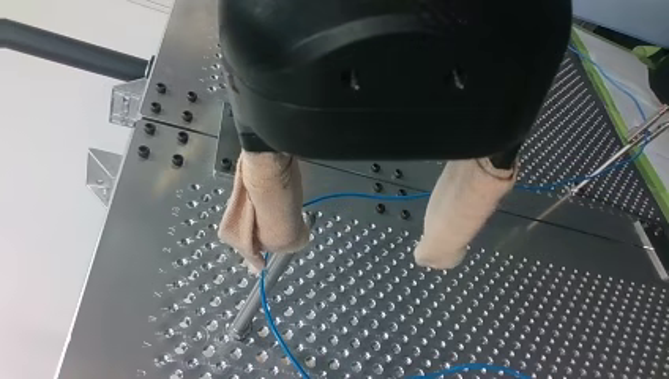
Calculate the distance from the surface at (401, 315) to the surface at (409, 345). In mm, please. Answer in JSON.
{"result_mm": 29}
What's the distance between the surface at (603, 52) and the surface at (180, 221) in mm? Answer in JSON.
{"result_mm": 1125}
I'd like to know the distance between the surface at (226, 169) and the surface at (366, 354). In mm, please. Answer in JSON.
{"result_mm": 214}
